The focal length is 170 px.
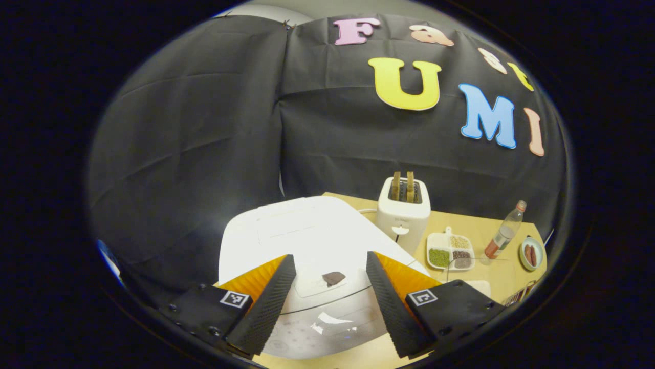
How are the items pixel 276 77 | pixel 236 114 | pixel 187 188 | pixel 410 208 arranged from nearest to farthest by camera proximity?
pixel 410 208 → pixel 187 188 → pixel 236 114 → pixel 276 77

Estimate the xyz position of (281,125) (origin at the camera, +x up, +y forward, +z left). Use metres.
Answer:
(0.411, 0.882, 0.275)

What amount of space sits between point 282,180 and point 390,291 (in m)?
1.056

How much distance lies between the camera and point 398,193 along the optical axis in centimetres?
44.1

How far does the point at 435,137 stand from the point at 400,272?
741mm

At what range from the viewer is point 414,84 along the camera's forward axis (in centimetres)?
53.9

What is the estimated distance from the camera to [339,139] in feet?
2.619

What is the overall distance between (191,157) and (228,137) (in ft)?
0.719

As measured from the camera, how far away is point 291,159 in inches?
38.12

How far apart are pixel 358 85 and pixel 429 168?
1.863 feet

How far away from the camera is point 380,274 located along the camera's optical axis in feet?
0.343

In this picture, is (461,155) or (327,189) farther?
(327,189)

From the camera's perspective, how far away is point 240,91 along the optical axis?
1.992ft

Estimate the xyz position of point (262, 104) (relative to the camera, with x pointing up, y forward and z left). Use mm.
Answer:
(509, 732, 358)

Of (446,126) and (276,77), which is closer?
(446,126)

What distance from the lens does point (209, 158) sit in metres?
0.611

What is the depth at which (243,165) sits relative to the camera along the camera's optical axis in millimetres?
771
